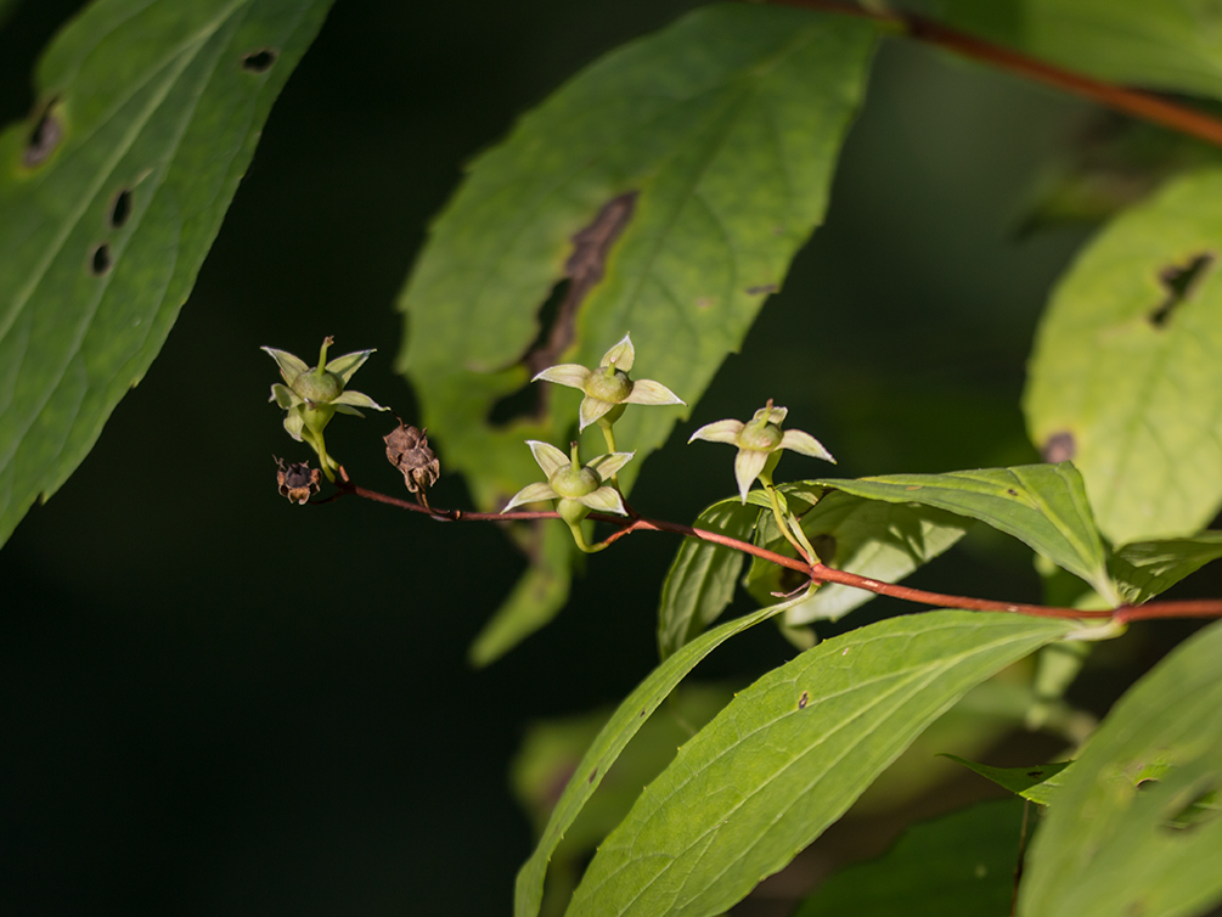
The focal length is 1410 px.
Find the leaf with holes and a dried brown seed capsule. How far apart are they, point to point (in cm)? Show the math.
Leaf with holes: at (1008, 508), depth ≈ 13.5 cm
Dried brown seed capsule: at (414, 456), depth ≈ 14.4 cm
Gap across the image ≈ 5.9 cm
Depth gap = 14.4 − 13.5 = 0.9 cm
Total distance = √(gap across the image² + depth gap²) = √(5.9² + 0.9²) = 6.0 cm
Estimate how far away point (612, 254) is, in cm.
18.3
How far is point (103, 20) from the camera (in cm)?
18.2
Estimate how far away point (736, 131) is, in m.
0.189
